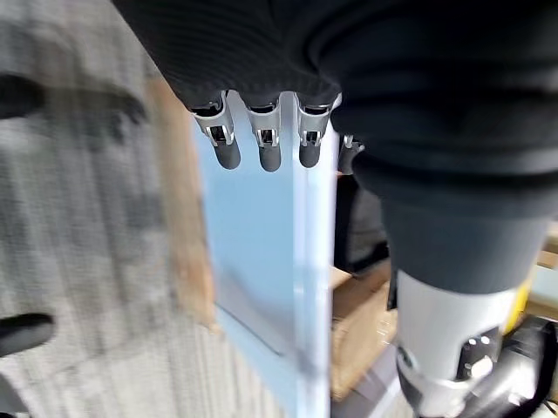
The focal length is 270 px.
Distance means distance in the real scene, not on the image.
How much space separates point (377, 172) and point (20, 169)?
26.75 inches

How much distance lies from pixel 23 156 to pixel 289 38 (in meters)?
0.661

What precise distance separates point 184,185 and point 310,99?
499 millimetres

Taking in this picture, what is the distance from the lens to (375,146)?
0.202ft

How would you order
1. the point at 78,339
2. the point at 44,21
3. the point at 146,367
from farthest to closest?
1. the point at 146,367
2. the point at 78,339
3. the point at 44,21

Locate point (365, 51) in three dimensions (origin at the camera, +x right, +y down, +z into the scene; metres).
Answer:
(0.015, -0.032, 0.051)

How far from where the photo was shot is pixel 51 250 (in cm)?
55.5

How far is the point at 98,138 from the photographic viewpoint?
0.571 metres

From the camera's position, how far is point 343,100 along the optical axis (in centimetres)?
6.4

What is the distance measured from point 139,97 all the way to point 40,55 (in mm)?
171

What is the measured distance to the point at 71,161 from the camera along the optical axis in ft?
1.801

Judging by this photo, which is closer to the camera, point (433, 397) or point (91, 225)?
point (433, 397)

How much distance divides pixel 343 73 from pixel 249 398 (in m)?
1.184

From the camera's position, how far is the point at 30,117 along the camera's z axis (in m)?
0.499

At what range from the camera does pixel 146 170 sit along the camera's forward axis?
2.104 ft

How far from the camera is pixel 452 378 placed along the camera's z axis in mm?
73

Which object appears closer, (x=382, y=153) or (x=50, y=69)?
(x=382, y=153)

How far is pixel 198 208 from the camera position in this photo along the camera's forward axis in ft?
1.779

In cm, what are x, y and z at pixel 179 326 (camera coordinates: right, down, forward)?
(-29.8, 28.6, 77.0)

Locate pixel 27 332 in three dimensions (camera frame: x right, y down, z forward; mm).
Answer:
(-508, 212, 535)

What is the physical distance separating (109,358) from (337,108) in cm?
82.1

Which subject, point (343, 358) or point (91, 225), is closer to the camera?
point (343, 358)

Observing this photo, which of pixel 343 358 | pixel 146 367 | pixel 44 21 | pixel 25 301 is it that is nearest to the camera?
pixel 343 358
